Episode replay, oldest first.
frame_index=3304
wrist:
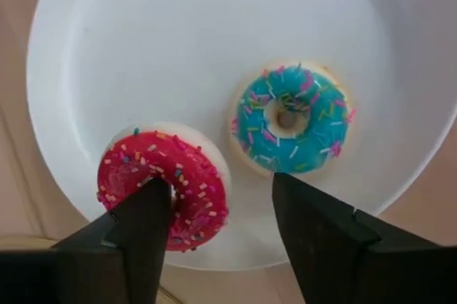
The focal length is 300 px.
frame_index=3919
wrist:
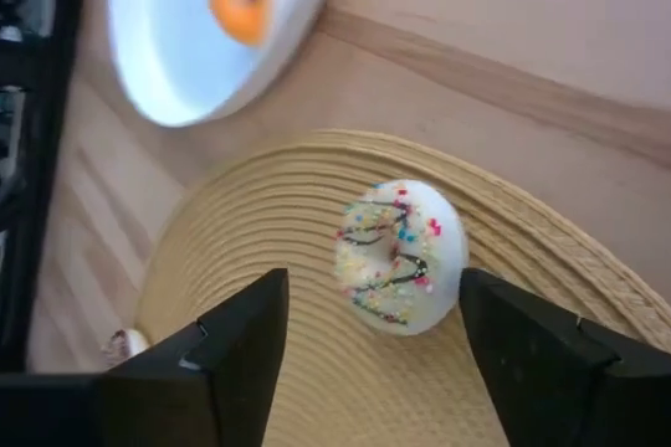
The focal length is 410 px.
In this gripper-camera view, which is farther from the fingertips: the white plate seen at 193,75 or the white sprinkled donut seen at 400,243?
The white plate.
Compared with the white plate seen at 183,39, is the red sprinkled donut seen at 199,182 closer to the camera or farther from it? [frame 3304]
Closer.
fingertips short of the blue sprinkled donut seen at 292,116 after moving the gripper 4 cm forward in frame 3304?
Nope.
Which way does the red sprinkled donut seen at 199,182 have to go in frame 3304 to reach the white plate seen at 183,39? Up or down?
Up.
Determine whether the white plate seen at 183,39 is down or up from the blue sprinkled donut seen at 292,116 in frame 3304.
Up.
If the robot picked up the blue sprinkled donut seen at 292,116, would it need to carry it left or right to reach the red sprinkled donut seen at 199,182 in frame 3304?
Left.
